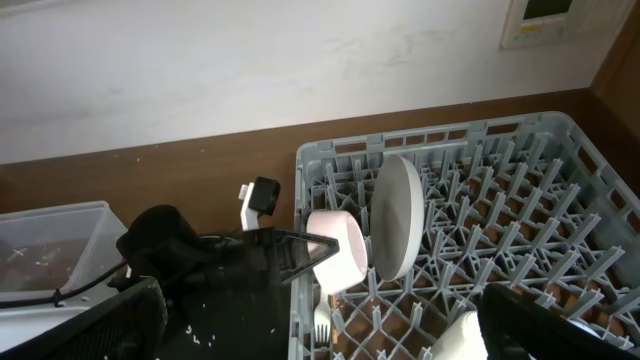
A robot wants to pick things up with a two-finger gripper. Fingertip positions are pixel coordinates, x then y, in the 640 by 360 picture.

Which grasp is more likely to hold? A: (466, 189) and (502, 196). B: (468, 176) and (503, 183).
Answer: B

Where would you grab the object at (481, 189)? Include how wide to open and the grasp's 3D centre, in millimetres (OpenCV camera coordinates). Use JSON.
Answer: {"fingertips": [[474, 180], [494, 186]], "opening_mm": 35, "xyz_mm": [302, 8, 582]}

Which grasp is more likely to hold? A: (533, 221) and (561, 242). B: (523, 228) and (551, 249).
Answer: A

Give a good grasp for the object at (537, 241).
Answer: [[533, 225], [557, 241]]

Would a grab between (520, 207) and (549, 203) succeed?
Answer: Yes

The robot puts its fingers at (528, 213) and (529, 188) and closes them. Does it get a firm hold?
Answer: Yes

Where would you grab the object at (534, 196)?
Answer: [[517, 197], [544, 210]]

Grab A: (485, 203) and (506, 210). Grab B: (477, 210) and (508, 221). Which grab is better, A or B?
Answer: A

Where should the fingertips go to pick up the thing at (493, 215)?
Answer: [[481, 202], [511, 212]]

